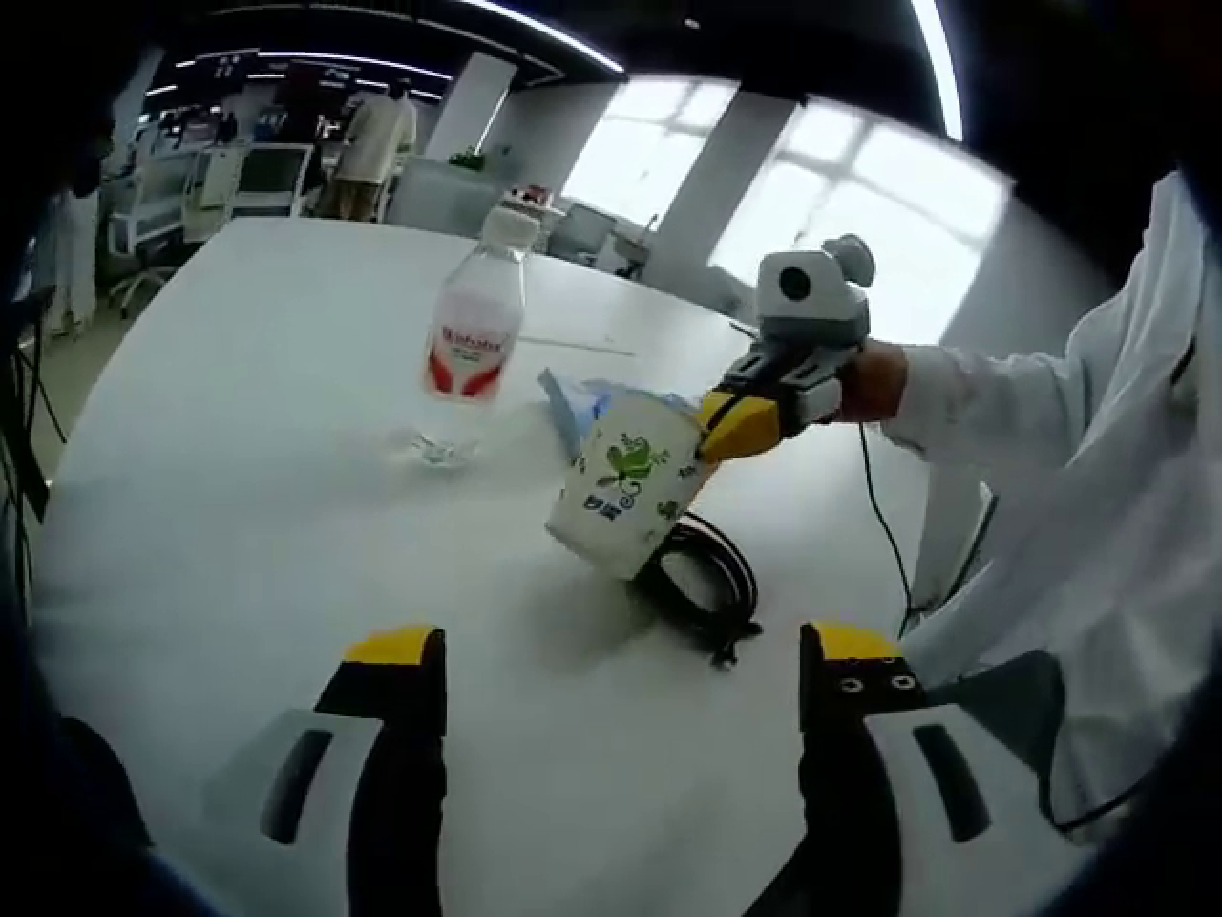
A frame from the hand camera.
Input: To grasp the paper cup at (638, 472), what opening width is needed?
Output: 6.0 cm
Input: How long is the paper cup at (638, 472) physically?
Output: 9.0 cm
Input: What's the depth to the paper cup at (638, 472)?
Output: 19.3 cm
